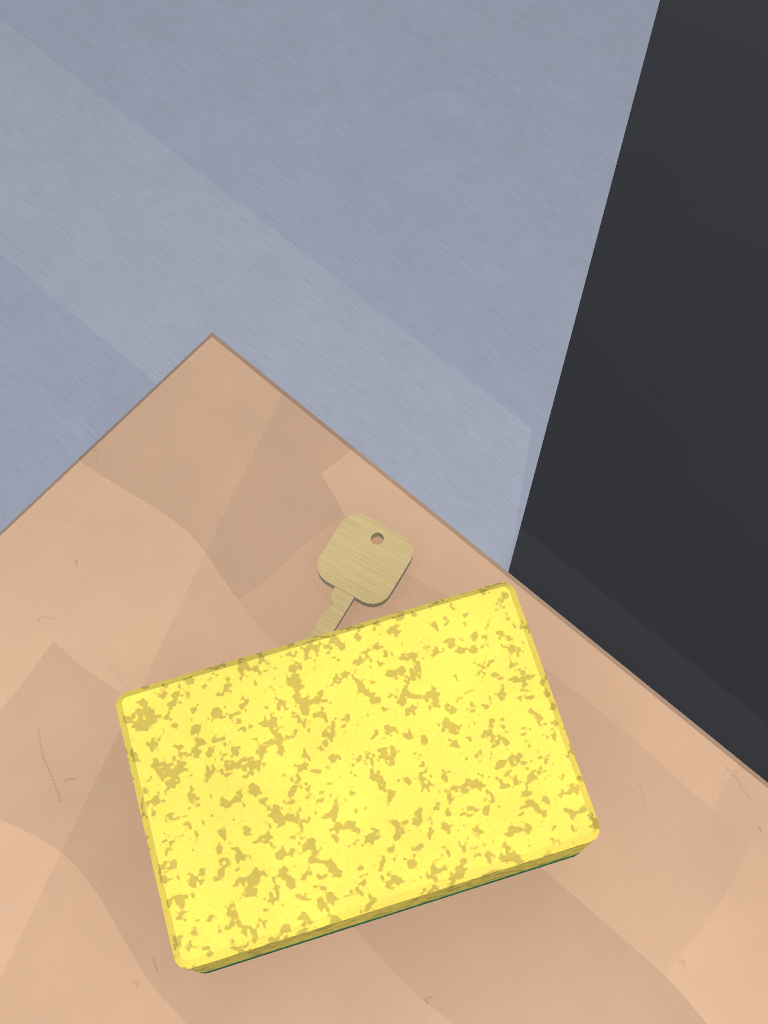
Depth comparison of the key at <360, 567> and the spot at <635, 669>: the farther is the spot at <635, 669>.
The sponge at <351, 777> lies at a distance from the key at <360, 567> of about 0.077 m.
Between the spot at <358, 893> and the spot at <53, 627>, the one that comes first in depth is the spot at <358, 893>.
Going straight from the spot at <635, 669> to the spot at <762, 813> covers 0.941 m.
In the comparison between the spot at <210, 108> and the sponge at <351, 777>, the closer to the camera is the sponge at <351, 777>.
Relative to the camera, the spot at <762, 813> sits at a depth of 0.371 m.
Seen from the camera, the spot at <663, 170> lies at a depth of 0.685 m.
